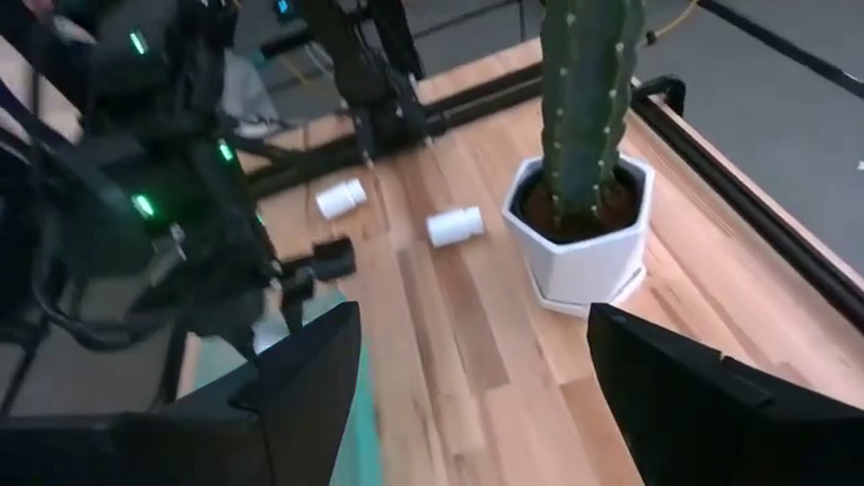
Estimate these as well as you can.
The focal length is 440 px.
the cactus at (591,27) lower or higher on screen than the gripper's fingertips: higher
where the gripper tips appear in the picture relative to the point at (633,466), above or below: above
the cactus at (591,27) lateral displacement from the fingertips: right by 8 cm
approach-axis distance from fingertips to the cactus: 21 cm
